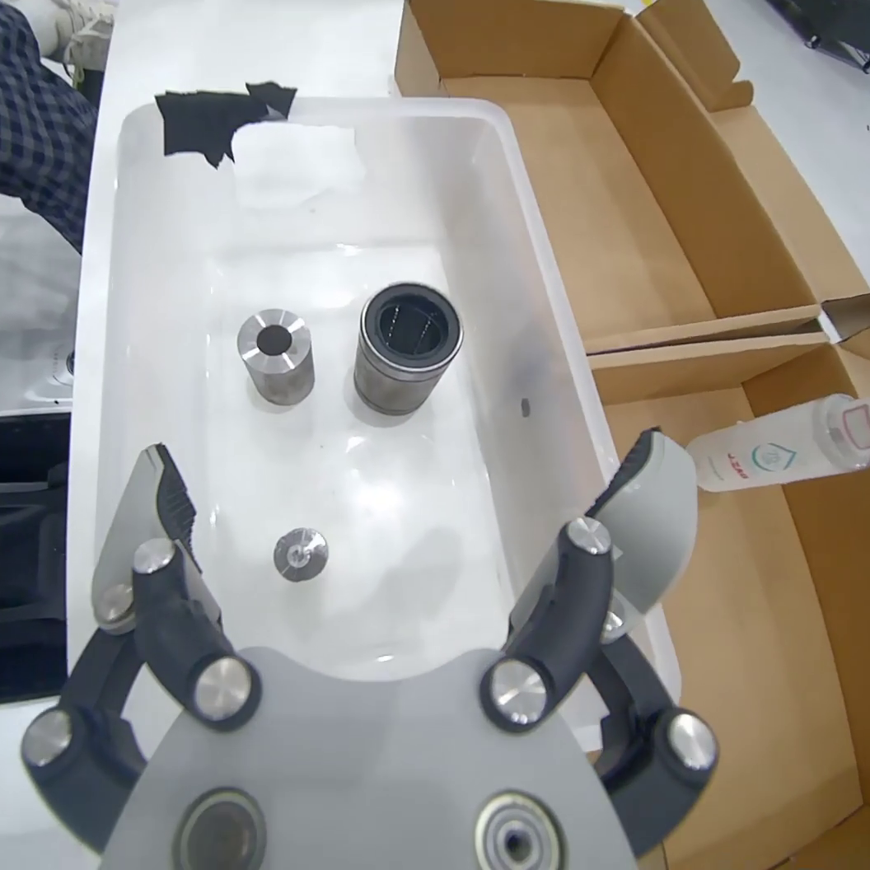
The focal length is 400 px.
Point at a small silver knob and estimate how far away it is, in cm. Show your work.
Pixel: (299, 554)
Edges: (276, 567), (326, 542)
Size in the image = sqrt((326 - 276)**2 + (567 - 542)**2) = 56 px
Real size ~ 2.6 cm
Distance = focal length * real size / size in the image = 400 * 2.6 / 56 = 18.6 cm
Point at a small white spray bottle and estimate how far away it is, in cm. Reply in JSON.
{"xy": [796, 450], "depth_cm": 18.7}
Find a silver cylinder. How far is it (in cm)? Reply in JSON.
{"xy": [278, 354], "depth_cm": 20.2}
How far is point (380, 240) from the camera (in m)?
0.28
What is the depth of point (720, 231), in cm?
28.9
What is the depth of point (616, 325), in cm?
29.3
